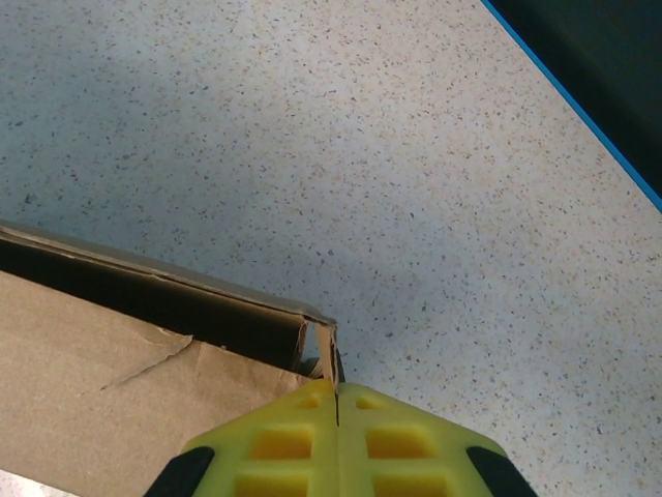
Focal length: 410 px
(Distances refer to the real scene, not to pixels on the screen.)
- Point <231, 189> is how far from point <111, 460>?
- 8.7 inches
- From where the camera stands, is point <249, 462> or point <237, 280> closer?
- point <249, 462>
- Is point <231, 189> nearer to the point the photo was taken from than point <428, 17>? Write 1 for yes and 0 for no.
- 1
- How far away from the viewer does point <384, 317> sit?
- 11.3 inches
